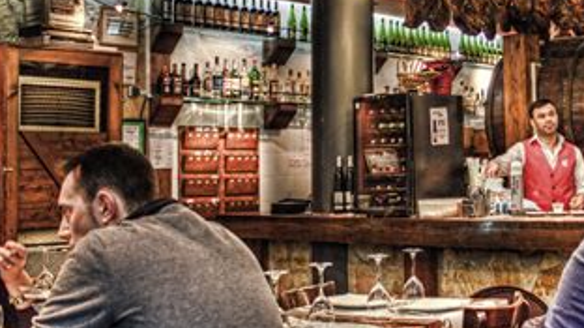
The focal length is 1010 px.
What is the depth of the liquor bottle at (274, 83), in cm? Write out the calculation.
Edge pixels: (274, 65), (275, 101)
True size ~ 36.5 cm
Size in the image = sqrt((275 - 274)**2 + (101 - 65)**2) = 36 px
Distance = focal length * true size / size in the image = 1010 * 36.5 / 36 = 1024.0 cm
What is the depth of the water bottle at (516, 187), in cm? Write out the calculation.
Edge pixels: (515, 161), (516, 213)
True size ~ 34.2 cm
Size in the image = sqrt((516 - 515)**2 + (213 - 161)**2) = 52 px
Distance = focal length * true size / size in the image = 1010 * 34.2 / 52 = 664.3 cm
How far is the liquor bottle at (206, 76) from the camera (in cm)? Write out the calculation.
Edge pixels: (206, 61), (207, 97)
True size ~ 34.2 cm
Size in the image = sqrt((207 - 206)**2 + (97 - 61)**2) = 36 px
Distance = focal length * true size / size in the image = 1010 * 34.2 / 36 = 959.5 cm
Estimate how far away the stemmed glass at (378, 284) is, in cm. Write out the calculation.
Edge pixels: (380, 252), (380, 302)
True size ~ 23.6 cm
Size in the image = 302 - 252 = 50 px
Distance = focal length * true size / size in the image = 1010 * 23.6 / 50 = 476.7 cm
